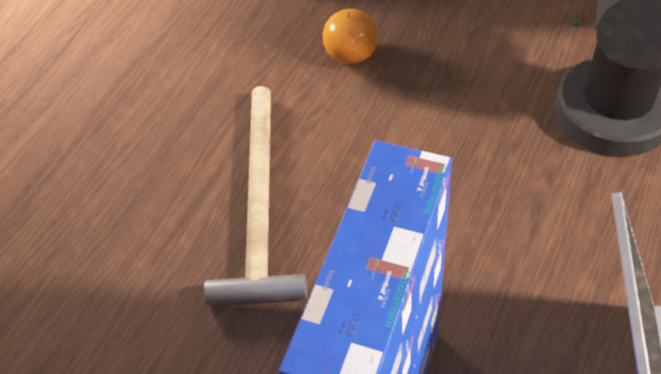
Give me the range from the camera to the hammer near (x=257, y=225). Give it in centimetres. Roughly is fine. 91
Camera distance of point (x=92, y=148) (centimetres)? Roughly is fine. 103
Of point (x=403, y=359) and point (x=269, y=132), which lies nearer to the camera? point (x=403, y=359)
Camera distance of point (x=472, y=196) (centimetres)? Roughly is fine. 94
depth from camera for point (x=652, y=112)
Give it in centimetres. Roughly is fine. 95
